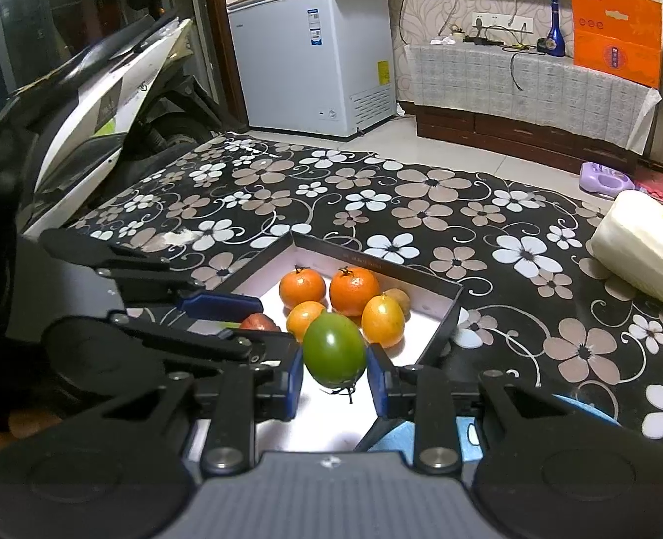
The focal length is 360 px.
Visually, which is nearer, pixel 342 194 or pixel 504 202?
pixel 504 202

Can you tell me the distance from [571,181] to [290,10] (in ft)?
5.262

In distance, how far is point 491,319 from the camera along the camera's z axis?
0.940ft

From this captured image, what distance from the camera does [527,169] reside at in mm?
1457

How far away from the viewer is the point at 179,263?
1.338ft

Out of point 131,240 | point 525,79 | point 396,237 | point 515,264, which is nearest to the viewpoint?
point 515,264

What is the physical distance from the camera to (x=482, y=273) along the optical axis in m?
0.330

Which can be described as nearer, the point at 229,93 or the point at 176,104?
the point at 176,104

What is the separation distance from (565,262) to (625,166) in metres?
1.433

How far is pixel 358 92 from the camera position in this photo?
1826 mm

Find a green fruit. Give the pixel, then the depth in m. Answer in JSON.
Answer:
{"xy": [334, 349], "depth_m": 0.141}

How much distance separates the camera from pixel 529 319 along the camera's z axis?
280mm

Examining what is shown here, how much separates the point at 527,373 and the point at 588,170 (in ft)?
4.803

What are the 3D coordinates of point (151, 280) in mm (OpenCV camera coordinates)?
(-98, 6, 183)

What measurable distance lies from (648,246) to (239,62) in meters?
2.338

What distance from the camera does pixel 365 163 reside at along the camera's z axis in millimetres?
552

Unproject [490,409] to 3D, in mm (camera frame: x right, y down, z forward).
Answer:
(36, 32, 74)

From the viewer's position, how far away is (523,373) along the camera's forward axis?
24.2 cm
